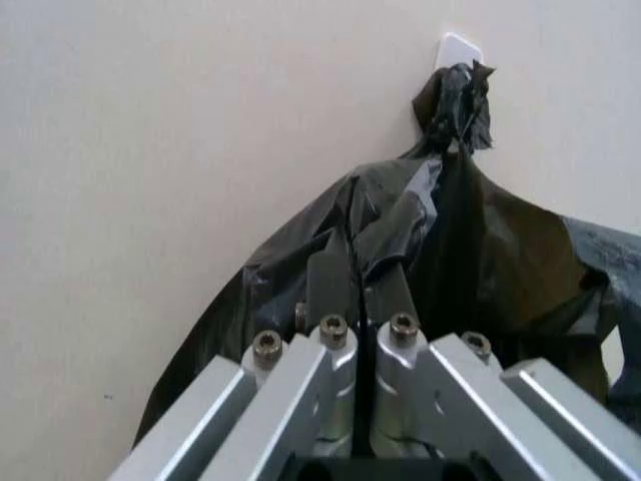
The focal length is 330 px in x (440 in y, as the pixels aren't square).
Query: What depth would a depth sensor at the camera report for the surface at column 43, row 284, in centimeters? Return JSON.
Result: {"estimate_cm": 24.1}
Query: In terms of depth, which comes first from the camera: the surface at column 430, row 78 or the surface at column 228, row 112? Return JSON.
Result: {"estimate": "surface at column 228, row 112"}
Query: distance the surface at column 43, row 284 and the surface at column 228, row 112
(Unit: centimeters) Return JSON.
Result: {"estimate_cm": 17.1}
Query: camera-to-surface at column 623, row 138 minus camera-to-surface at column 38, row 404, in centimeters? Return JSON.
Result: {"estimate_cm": 11.5}
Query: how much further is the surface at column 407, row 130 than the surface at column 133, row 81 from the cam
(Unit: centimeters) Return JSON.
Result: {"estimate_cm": 7.0}
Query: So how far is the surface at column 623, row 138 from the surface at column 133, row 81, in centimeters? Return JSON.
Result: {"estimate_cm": 50.1}
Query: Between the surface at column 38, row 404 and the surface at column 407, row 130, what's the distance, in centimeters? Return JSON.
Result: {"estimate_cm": 35.6}
